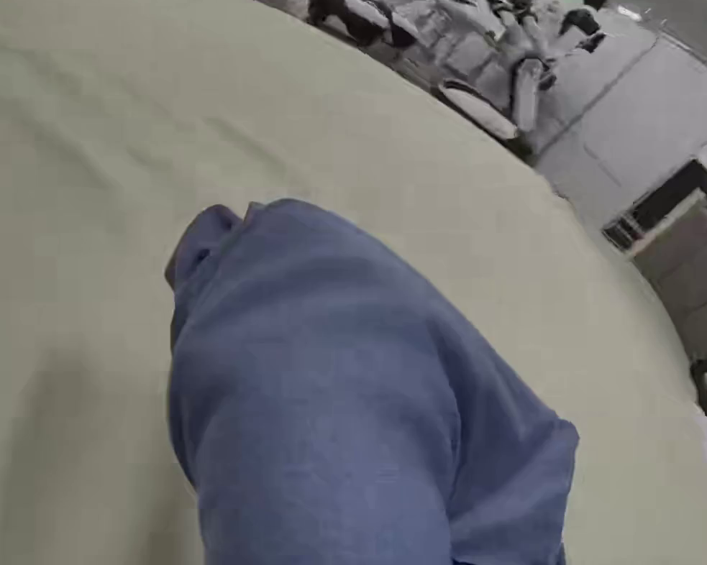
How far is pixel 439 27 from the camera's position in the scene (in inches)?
150.65

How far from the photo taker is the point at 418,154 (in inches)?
20.18

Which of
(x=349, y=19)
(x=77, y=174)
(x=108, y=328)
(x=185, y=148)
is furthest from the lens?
(x=349, y=19)

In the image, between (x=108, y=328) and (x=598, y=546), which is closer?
(x=108, y=328)

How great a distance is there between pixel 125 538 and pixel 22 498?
4.0 cm

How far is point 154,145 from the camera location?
0.812ft

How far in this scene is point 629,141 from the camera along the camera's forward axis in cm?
254.8

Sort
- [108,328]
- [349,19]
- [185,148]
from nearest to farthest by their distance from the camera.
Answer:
[108,328], [185,148], [349,19]

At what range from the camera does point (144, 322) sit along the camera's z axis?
0.536 ft

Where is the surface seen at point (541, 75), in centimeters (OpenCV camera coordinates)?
(114.4, -135.5, 223.6)

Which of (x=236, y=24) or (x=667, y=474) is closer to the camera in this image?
(x=667, y=474)

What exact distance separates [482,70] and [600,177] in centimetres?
217.2

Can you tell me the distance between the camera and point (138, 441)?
130 mm

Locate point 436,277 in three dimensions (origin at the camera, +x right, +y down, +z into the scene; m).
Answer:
(0.066, -0.005, 0.323)

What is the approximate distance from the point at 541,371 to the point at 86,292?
0.339 meters

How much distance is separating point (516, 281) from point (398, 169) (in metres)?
0.173

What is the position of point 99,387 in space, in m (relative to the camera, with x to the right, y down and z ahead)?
(-0.099, 0.036, 0.135)

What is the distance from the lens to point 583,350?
1.400ft

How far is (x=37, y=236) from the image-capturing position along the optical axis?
16.0 cm

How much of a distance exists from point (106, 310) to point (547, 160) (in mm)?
3665

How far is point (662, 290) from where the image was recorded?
1103 mm

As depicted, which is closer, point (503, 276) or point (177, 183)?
point (177, 183)

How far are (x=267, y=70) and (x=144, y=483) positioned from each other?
1.518ft
